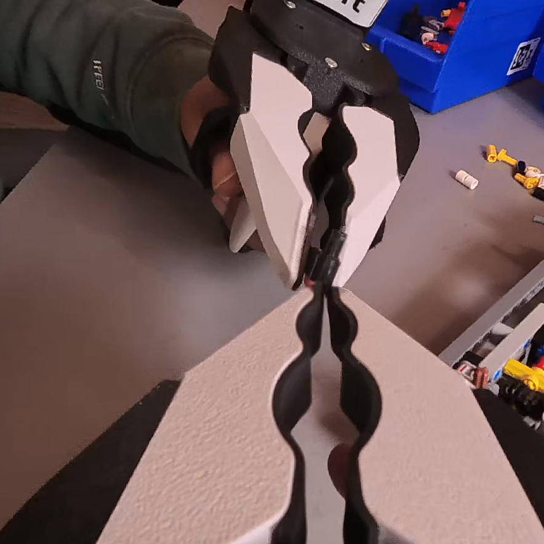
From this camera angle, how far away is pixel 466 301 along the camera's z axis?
285 mm

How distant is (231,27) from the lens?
0.216 metres

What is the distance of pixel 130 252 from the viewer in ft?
1.007

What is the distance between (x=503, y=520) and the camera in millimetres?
62

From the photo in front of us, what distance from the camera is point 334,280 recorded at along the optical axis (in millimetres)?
153

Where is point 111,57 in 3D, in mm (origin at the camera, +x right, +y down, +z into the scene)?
(-94, -127, 342)

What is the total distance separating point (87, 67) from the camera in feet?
1.147

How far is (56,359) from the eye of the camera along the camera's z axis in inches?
9.77

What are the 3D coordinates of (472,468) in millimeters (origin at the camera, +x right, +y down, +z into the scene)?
(32, 31, 71)

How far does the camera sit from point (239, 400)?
0.090 meters

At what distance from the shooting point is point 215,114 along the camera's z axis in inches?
8.41
